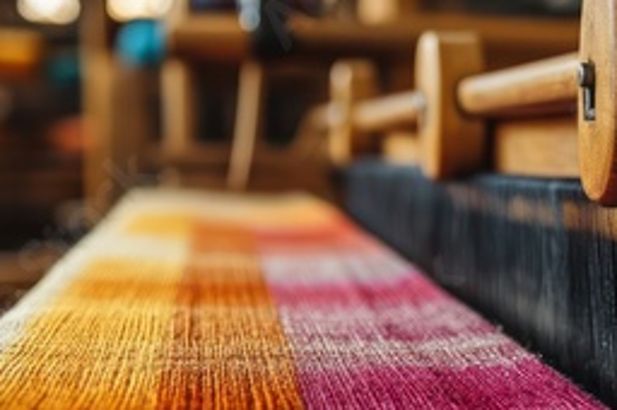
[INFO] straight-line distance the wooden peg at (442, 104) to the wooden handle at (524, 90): 0.21 m
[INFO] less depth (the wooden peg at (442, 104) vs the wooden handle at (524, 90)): the wooden handle
